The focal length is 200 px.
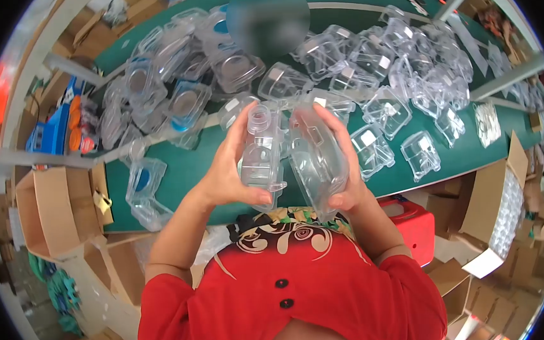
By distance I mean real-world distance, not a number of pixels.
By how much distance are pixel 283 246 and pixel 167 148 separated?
0.53 m

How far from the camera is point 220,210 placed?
19.48 inches

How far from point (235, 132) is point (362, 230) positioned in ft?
0.83

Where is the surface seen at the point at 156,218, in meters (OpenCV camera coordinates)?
(-0.339, 0.138, 0.484)

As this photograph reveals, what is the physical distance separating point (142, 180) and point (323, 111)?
56.9 cm

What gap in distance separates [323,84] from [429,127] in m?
0.40

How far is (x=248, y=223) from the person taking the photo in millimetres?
415

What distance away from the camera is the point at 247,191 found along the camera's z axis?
21.6 centimetres

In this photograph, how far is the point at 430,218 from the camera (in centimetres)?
69.3

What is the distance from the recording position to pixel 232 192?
0.22 m

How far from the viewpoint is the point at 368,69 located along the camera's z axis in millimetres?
497

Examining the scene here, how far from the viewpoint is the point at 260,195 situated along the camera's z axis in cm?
21.2

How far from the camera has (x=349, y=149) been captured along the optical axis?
22.6 centimetres

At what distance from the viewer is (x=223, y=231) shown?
589 millimetres

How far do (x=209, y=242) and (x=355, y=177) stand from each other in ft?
1.64

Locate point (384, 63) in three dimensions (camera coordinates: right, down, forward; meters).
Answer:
(0.343, -0.332, 0.458)

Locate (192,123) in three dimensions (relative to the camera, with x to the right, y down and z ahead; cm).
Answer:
(-23.2, -13.8, 52.8)
